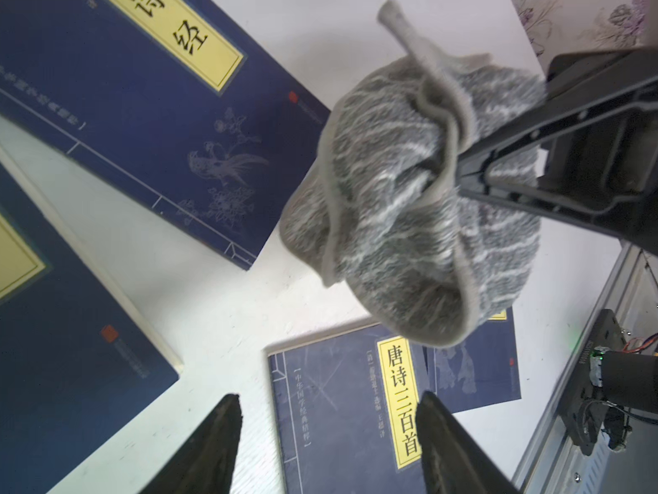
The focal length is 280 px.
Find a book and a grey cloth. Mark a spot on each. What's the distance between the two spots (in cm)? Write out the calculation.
Book: pixel (142, 84), depth ≈ 17.2 cm
Grey cloth: pixel (432, 255), depth ≈ 12.2 cm
Gap across the image ≈ 18.8 cm
Depth gap = 17.2 - 12.2 = 5.0 cm
Straight-line distance = √(gap across the image² + depth gap²) = √(18.8² + 5.0²) = 19.5 cm
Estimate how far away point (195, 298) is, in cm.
17.4
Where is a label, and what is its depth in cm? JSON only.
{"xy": [173, 23], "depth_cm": 18.7}
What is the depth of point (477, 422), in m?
0.28
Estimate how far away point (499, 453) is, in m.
0.28
